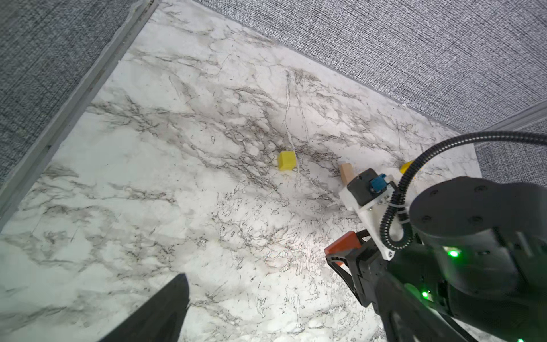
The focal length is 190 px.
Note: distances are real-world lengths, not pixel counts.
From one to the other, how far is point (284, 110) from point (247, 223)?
0.271 metres

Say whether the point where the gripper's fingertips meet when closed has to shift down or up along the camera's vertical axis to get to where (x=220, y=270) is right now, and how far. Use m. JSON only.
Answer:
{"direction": "down", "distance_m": 0.098}

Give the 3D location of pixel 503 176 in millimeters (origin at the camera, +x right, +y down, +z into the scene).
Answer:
(794, 3, 682)

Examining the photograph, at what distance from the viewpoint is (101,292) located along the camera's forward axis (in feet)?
0.864

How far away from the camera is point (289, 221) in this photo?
387mm

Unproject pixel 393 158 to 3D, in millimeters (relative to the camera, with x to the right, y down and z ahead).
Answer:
(323, -48, 554)

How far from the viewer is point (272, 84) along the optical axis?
488 millimetres

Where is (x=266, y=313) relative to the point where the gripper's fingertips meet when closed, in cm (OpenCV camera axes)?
(-2.4, 16.6, 22.7)

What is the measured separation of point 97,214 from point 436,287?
0.439 m

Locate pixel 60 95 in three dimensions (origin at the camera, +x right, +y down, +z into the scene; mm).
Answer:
(-413, -140, 358)

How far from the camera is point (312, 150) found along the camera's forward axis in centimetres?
46.5

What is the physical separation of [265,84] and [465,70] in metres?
0.613

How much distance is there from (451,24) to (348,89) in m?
0.277

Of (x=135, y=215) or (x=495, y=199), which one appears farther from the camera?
(x=135, y=215)

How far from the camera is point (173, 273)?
0.297 metres

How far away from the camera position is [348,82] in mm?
598

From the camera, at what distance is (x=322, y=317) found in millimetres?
349

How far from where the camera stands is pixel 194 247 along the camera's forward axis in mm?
317

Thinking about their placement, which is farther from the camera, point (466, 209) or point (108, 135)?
point (108, 135)

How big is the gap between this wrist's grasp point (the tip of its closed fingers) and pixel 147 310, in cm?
5.4

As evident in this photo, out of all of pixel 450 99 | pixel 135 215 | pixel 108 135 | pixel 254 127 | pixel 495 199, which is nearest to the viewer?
pixel 495 199

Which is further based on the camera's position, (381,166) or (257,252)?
(381,166)

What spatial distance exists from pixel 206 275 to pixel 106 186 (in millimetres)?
208

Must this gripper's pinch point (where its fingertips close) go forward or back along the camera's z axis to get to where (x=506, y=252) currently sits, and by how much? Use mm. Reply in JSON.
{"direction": "forward", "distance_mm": 21}

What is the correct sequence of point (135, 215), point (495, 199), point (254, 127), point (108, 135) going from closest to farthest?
point (495, 199) → point (135, 215) → point (108, 135) → point (254, 127)

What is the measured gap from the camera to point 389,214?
202 mm

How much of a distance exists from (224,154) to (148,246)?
0.192 m
